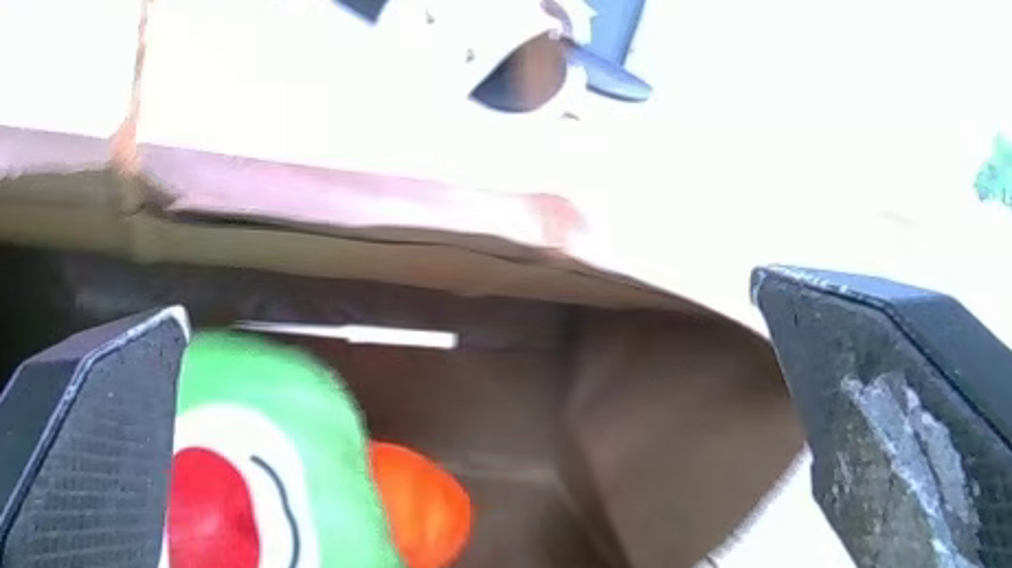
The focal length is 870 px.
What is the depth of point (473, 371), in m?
0.29
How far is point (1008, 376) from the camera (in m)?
0.07
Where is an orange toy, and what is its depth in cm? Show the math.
Location: (420, 512)
Opposite edges: (408, 448), (447, 567)
Size in pixels = √((447 - 408)² + (567 - 448)²) = 125 px
Real size ≈ 3.5 cm
Depth = focal length × real size / size in pixels = 870 × 3.5 / 125 = 24.4 cm
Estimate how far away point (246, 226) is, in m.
0.15
